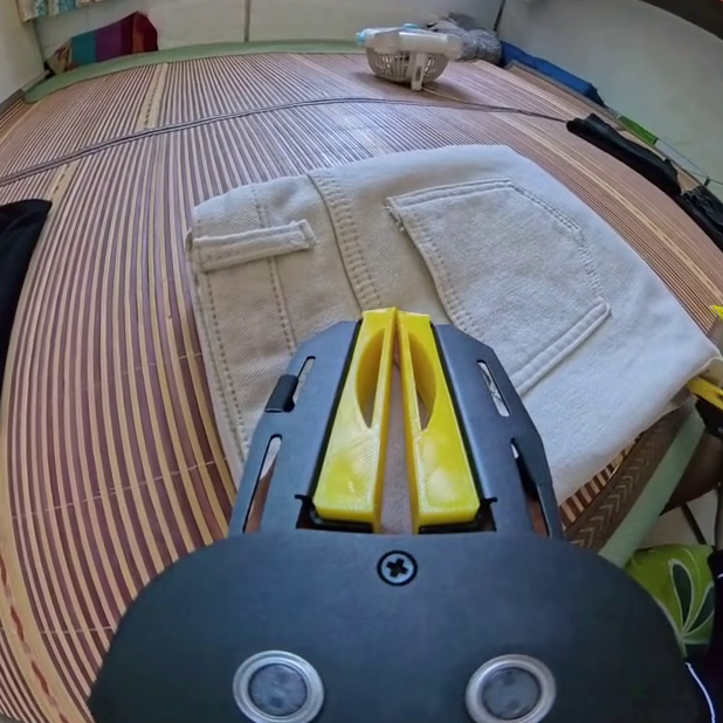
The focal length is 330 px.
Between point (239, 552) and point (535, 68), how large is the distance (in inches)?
98.75

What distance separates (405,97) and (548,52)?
1.884 meters

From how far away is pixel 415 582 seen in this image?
0.051 meters

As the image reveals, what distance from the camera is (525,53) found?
4.384 ft

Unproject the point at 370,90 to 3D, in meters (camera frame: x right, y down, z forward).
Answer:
(0.011, -0.770, 0.738)

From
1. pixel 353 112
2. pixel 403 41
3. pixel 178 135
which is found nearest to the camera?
pixel 178 135

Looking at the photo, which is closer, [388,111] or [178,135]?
[178,135]

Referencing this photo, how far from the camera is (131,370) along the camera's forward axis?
0.832 feet

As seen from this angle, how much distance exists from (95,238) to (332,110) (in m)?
0.561

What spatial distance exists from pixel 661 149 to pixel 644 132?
152mm

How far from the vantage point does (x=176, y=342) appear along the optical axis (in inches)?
10.80

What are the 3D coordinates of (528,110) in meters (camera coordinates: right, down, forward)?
(0.614, -0.916, 0.884)

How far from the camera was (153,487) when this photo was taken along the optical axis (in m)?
0.213

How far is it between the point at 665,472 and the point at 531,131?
0.950 meters

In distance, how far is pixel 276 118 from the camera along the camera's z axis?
0.547m

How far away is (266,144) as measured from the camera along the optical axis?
47.7 cm

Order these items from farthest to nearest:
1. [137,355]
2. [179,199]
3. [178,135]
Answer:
1. [178,135]
2. [179,199]
3. [137,355]

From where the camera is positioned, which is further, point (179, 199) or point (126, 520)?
point (179, 199)

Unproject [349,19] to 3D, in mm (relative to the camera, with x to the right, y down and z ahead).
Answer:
(-123, -1941, 1228)

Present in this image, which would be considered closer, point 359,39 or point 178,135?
point 178,135

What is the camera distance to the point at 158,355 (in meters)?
0.265

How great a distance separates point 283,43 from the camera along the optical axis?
3.753 feet

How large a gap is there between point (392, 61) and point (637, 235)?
3.201ft
